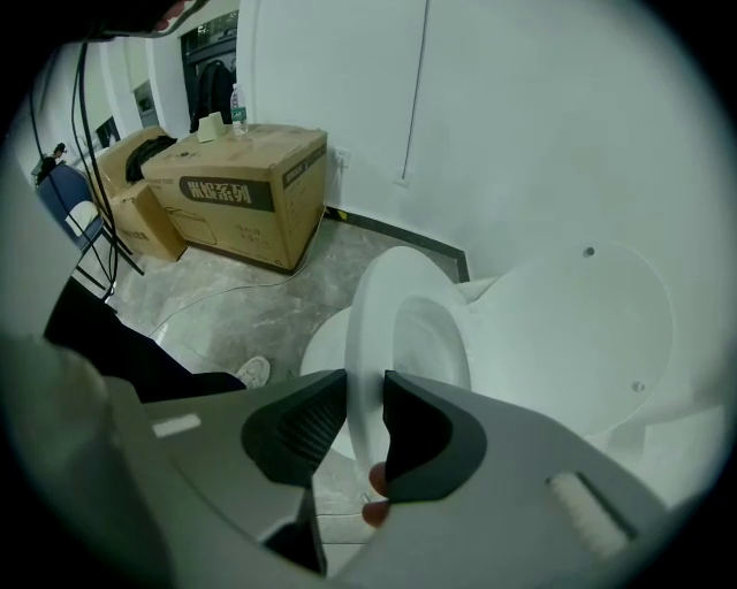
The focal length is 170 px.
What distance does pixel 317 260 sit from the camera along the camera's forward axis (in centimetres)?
89.8

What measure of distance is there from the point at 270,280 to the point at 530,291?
963 millimetres

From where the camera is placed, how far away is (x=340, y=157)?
0.749 m

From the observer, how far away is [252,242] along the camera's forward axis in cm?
63.3

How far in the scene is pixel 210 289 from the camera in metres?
0.676

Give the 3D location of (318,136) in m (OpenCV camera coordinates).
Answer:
(-0.201, -0.608, 0.535)

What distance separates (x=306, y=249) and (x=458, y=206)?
0.875 metres

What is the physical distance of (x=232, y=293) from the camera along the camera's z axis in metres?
0.699

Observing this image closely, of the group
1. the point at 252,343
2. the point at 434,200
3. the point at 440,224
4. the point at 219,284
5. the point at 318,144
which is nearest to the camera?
the point at 318,144

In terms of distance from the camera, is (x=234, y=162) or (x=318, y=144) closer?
(x=234, y=162)

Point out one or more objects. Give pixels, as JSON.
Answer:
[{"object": "smooth white oval toilet seat", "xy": [370, 327]}]

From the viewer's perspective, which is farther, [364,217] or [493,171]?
[364,217]

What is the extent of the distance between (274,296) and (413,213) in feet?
2.877

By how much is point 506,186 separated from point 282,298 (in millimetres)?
1244

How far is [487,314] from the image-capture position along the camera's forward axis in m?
0.376

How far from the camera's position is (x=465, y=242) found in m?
1.038

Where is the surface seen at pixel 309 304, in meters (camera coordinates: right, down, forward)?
(-0.280, 0.063, 0.777)

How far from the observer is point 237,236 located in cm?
61.2
